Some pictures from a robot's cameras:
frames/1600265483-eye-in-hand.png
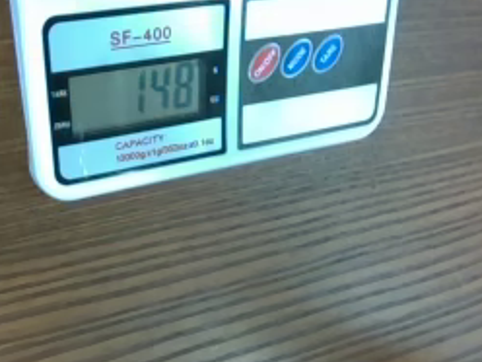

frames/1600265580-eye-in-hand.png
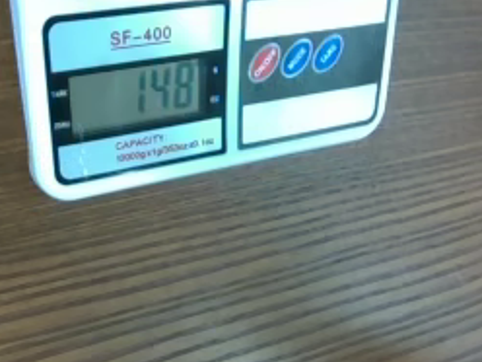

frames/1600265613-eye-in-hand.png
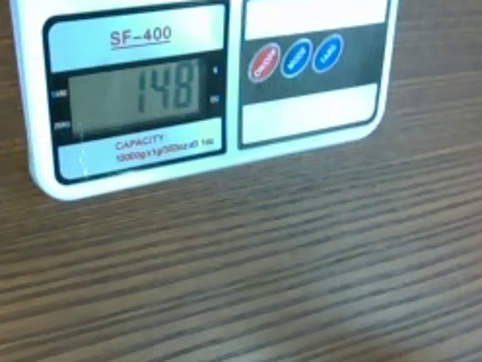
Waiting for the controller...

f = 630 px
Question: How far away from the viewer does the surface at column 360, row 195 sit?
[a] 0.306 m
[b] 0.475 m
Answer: [a] 0.306 m

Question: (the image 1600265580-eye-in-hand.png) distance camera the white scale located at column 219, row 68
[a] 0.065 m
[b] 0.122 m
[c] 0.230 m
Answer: [c] 0.230 m

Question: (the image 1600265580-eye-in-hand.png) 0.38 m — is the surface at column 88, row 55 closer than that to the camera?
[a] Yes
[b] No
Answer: [a] Yes

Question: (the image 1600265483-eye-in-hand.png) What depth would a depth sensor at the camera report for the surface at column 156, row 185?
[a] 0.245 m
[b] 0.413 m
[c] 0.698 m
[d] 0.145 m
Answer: [a] 0.245 m

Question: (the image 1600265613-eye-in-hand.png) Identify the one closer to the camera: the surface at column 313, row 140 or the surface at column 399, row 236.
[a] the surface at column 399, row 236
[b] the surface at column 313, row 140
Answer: [b] the surface at column 313, row 140

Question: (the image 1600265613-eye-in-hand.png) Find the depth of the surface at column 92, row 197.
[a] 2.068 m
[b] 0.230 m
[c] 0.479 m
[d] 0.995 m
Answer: [b] 0.230 m

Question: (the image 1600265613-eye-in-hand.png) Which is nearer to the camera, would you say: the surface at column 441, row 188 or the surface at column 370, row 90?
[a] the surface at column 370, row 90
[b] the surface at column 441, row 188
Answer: [a] the surface at column 370, row 90

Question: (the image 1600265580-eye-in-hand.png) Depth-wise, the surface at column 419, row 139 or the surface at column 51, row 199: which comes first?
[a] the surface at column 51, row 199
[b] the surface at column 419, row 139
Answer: [a] the surface at column 51, row 199

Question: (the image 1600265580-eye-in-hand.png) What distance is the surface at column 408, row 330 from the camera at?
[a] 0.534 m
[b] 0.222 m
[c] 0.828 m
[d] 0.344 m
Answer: [d] 0.344 m

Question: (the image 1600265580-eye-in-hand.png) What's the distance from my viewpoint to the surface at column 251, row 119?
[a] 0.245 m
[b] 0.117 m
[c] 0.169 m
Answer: [a] 0.245 m

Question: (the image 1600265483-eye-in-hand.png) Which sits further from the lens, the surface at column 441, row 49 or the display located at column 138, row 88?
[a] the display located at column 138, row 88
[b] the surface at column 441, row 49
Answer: [b] the surface at column 441, row 49

